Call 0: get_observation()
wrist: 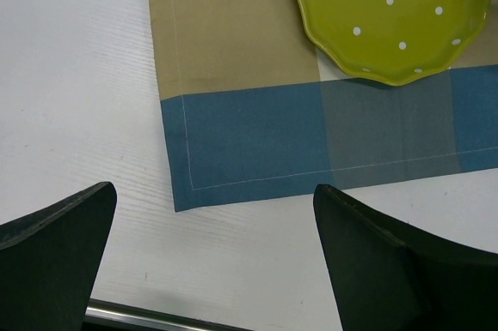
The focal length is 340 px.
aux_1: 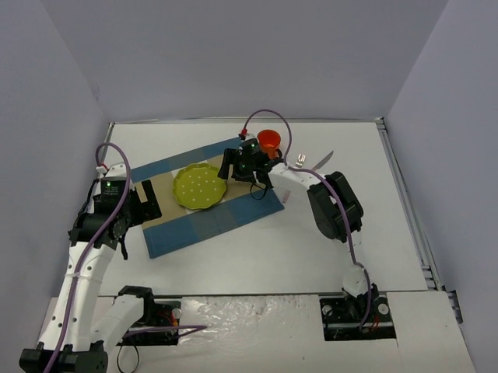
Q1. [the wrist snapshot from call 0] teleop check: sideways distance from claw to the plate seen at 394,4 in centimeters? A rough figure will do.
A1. It's 16cm right.

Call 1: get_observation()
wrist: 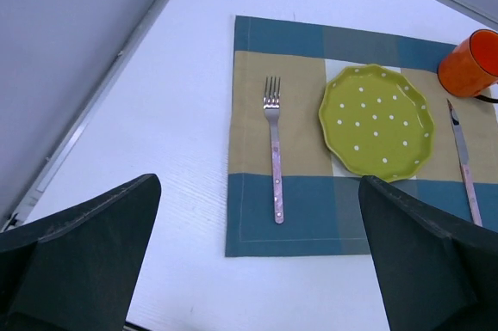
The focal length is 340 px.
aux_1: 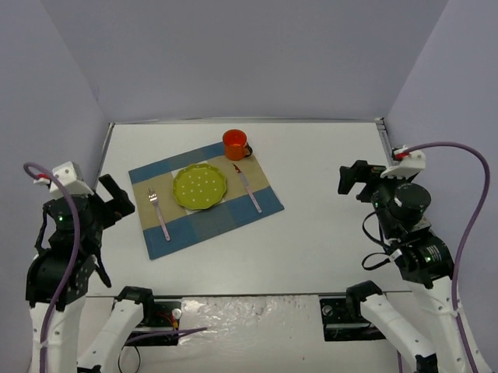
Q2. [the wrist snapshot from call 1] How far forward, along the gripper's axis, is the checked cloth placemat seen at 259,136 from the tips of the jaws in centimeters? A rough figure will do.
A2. About 23cm, forward only.

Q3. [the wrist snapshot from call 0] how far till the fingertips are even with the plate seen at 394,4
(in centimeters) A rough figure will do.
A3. Looks like 23cm.

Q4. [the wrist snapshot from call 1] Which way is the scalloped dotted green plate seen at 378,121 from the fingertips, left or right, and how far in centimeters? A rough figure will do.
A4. Roughly 17cm right.

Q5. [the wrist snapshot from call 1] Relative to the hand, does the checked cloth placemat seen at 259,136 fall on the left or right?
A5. Left.

